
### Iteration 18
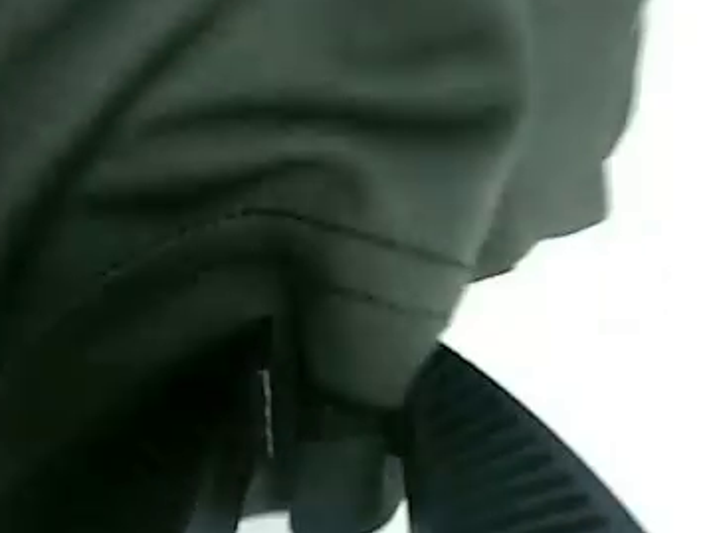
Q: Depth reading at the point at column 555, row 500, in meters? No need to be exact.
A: 0.10
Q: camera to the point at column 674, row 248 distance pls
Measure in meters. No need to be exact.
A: 0.16

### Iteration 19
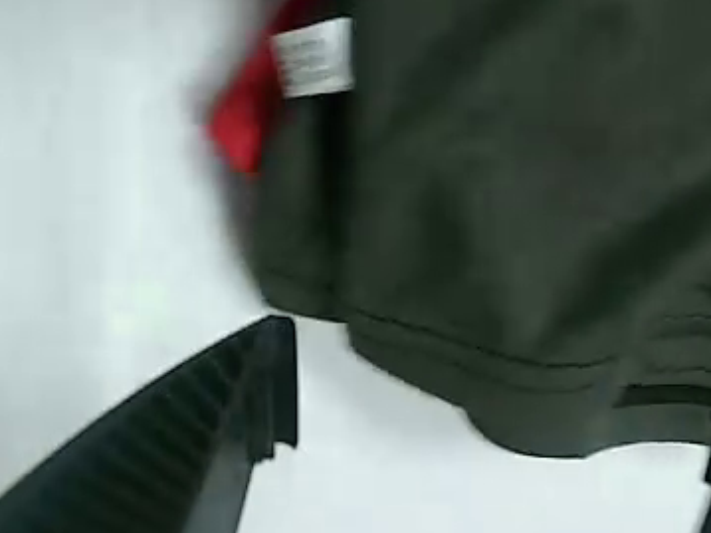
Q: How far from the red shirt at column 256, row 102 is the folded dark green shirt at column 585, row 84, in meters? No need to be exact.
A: 0.07
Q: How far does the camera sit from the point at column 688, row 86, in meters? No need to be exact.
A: 0.18
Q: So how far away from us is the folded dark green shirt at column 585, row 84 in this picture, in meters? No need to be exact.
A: 0.18
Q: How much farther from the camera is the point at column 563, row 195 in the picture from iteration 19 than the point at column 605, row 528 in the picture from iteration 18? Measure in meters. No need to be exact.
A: 0.10
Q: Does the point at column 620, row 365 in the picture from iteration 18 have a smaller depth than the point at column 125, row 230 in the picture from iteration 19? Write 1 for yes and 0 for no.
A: 1

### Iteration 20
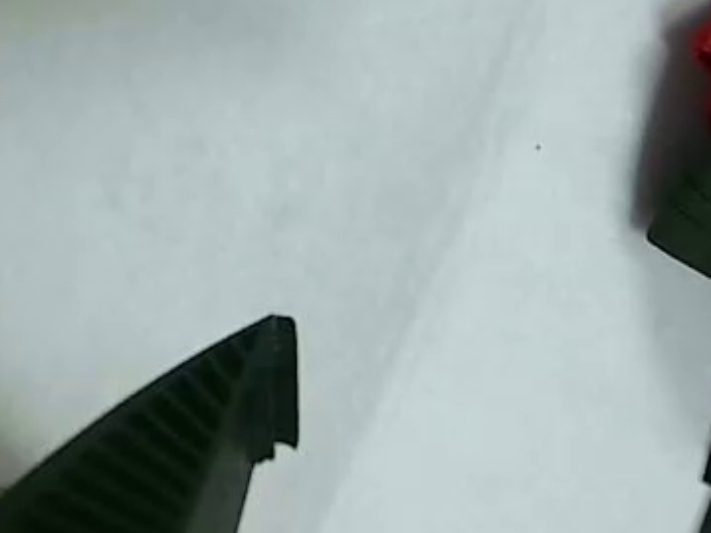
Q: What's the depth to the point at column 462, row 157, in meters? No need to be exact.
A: 0.21
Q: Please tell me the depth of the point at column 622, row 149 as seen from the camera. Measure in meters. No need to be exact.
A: 0.22

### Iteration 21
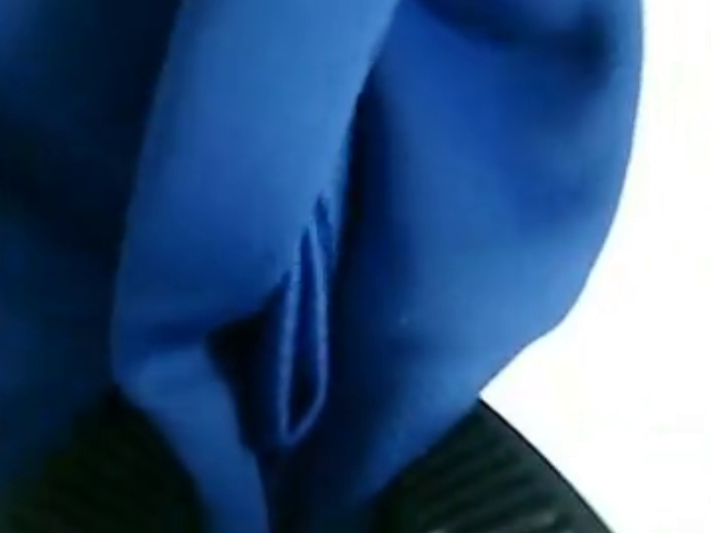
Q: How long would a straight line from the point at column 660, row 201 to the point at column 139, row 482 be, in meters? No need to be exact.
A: 0.19
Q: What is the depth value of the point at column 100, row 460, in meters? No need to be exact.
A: 0.10
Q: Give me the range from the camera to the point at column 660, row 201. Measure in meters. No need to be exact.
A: 0.25
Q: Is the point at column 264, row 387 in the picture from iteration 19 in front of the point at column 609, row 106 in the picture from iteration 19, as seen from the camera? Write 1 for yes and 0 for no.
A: 1
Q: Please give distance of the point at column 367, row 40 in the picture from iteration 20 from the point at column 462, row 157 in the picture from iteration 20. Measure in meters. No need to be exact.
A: 0.04
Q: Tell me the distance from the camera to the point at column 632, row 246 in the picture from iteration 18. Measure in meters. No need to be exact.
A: 0.16
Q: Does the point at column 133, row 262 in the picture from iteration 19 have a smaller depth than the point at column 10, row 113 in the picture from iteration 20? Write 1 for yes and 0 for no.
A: 0
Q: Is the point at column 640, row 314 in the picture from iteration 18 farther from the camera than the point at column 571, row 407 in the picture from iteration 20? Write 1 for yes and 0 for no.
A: 0
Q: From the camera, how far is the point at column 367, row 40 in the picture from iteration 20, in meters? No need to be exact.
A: 0.20
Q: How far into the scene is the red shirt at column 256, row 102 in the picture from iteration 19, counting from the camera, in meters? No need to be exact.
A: 0.21
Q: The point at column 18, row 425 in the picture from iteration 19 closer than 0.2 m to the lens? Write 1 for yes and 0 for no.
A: 0
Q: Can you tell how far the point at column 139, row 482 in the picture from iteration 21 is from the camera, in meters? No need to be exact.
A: 0.10
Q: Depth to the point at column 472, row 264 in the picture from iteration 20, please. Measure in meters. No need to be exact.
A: 0.22
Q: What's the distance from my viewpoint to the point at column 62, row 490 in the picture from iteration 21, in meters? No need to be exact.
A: 0.10
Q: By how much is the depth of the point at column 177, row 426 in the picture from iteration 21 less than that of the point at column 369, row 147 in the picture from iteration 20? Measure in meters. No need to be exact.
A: 0.10
